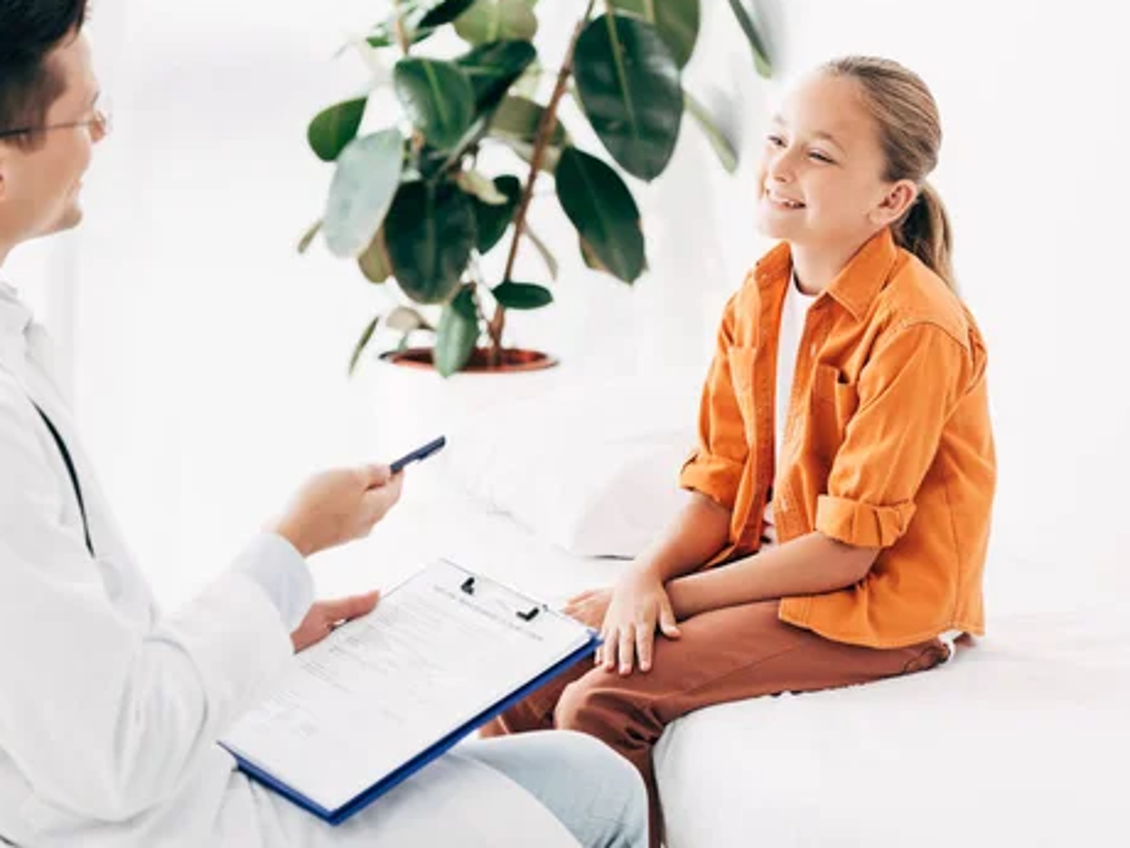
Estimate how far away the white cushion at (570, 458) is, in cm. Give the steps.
Edge pixels: (445, 453), (691, 452)
Real size ≈ 35.1 cm
Size in the image = √((691 - 445)² + (453 - 452)²) = 246 px
Focal length ≈ 1420 px
Distance from the camera = focal length · real size / size in the image = 1420 · 35.1 / 246 = 202.6 cm
